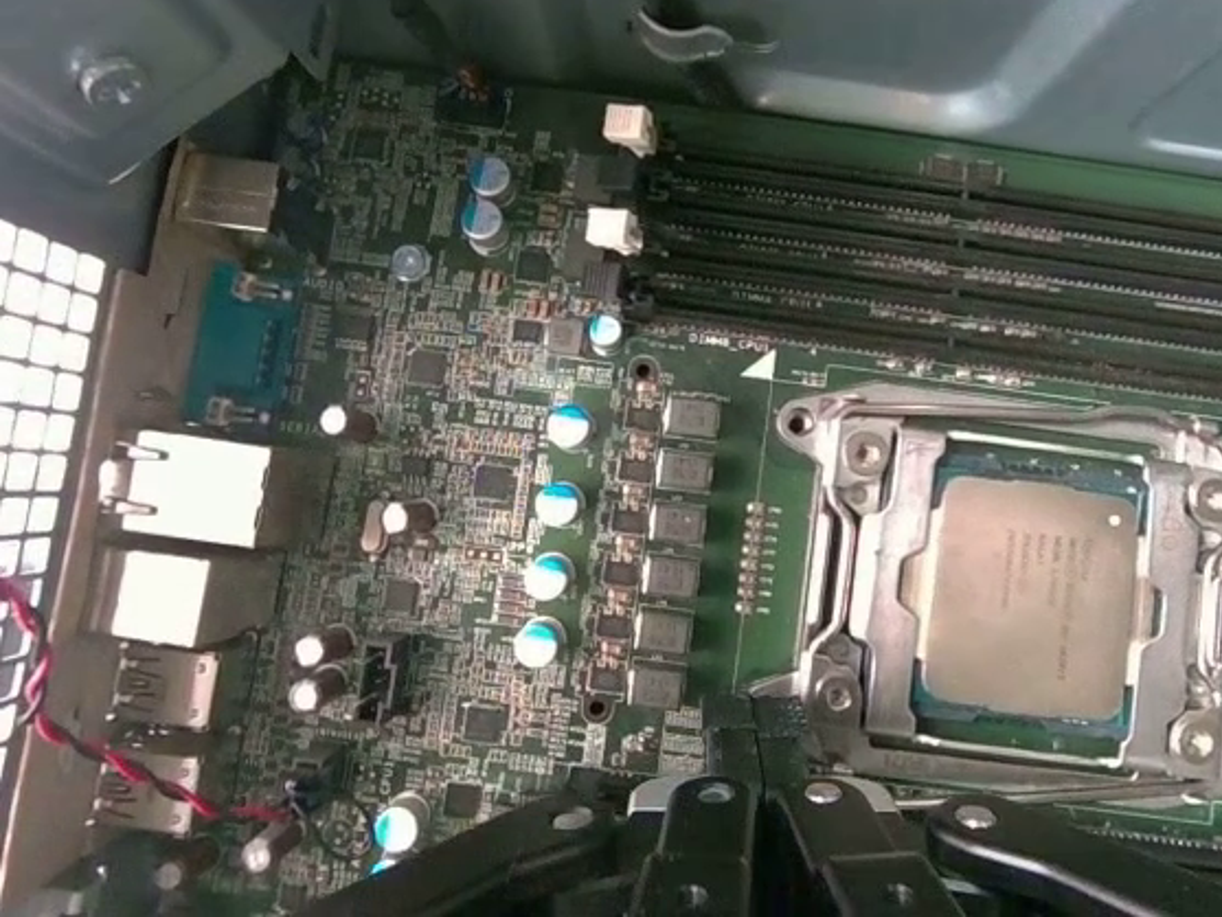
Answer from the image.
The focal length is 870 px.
estimated depth of the cpu at 1027,599: 168 millimetres
grip width for the cpu at 1027,599: 42 millimetres
the motherboard at 442,499 to the cpu at 1027,599 straight line: 118 millimetres
